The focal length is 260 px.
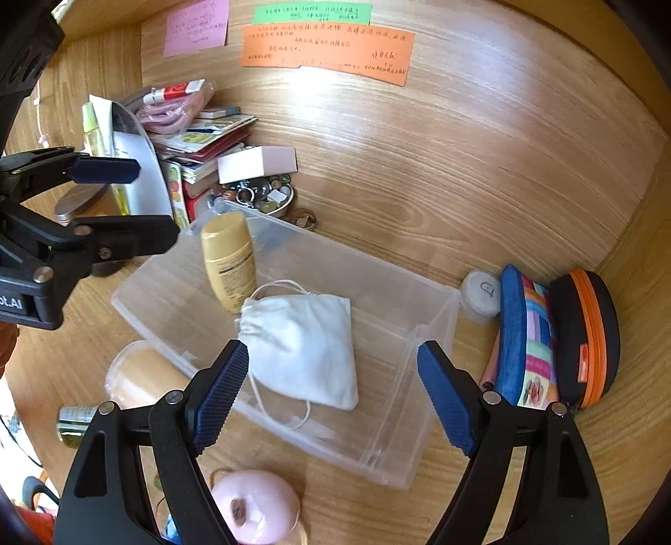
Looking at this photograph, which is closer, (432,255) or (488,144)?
(488,144)

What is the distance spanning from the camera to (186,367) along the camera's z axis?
0.137m

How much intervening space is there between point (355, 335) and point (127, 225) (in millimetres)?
219

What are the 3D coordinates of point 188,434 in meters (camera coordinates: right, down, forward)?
(-0.041, 0.045, 0.056)

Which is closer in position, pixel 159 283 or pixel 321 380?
pixel 321 380

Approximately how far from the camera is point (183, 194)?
271 millimetres

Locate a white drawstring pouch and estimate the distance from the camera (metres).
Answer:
[306, 344], 0.191 metres

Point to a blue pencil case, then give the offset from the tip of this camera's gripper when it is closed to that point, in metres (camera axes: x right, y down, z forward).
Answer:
(524,336), offset (0.186, 0.019, 0.066)

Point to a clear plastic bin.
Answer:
[395,391]

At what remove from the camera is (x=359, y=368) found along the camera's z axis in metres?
0.229

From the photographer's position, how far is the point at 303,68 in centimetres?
21.8

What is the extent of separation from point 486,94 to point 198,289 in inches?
14.43

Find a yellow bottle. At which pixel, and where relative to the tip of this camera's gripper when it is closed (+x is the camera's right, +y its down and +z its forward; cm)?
(230, 260), offset (-8.2, -5.1, 6.6)

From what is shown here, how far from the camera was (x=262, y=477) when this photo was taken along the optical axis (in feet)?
0.439

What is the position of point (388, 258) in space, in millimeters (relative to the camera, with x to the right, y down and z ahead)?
(73, -27, 332)

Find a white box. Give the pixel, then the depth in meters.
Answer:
[256,164], 0.251 meters

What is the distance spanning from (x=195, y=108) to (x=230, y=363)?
30.1 cm

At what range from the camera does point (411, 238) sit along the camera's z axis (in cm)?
31.8

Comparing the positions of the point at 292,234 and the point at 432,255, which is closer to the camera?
the point at 292,234

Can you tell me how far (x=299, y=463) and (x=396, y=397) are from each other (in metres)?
0.104

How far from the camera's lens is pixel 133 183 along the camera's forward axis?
28.0 cm

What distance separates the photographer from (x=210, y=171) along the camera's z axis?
10.62 inches
